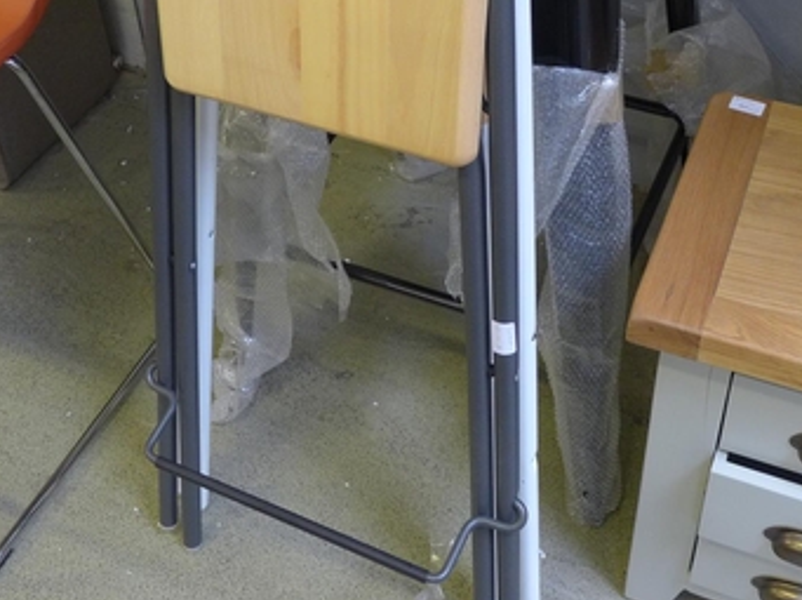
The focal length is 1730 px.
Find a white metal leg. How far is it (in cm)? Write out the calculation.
Location: (205, 262)
Opposite edges: (205, 97), (205, 502)
Size in the image = 502 - 97 = 405 px
Real size ≈ 38.1 cm
Distance = focal length · real size / size in the image = 1730 · 38.1 / 405 = 162.7 cm
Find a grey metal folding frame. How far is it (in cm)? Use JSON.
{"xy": [476, 283], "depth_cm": 147.3}
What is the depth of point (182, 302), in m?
1.671
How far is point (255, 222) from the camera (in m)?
1.824
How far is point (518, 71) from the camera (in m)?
1.387
